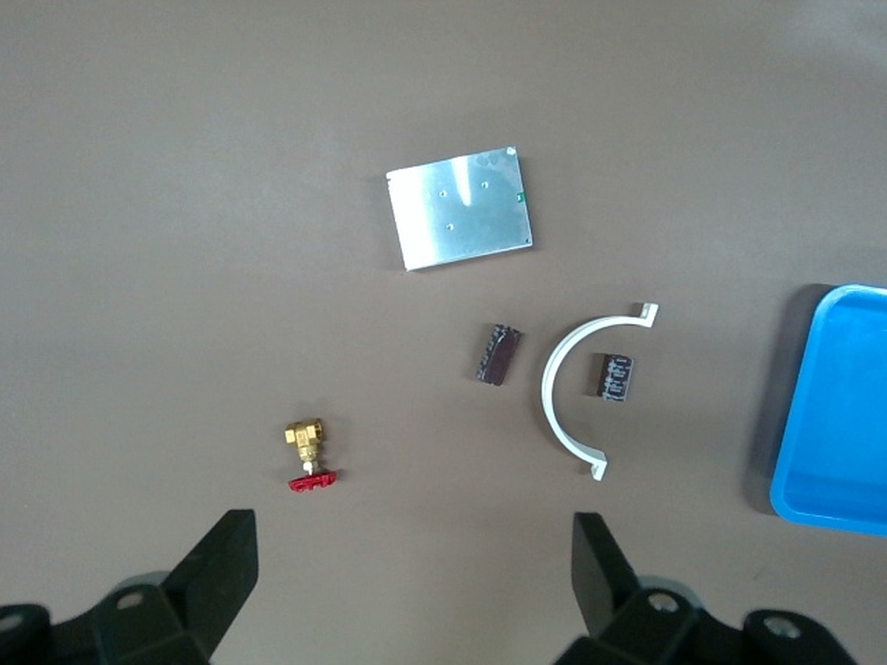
How far would the fingers have to move in a straight line to touch the capacitor located at (614,377) (cm)? Answer: about 44.3 cm
